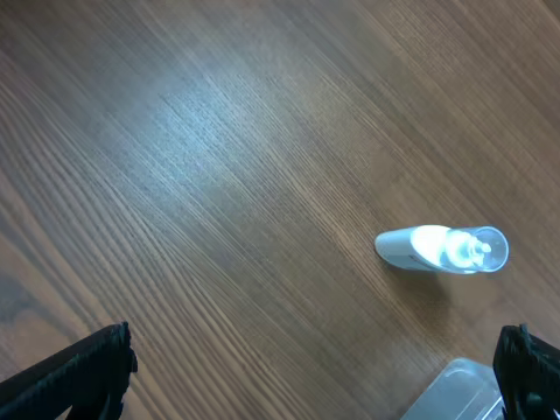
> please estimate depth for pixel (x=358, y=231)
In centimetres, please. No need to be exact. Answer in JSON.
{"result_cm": 37}
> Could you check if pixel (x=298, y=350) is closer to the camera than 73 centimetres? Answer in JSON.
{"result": true}
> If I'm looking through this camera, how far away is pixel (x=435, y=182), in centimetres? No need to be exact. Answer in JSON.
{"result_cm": 38}
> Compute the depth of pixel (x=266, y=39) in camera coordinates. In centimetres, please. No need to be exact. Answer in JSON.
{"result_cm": 38}
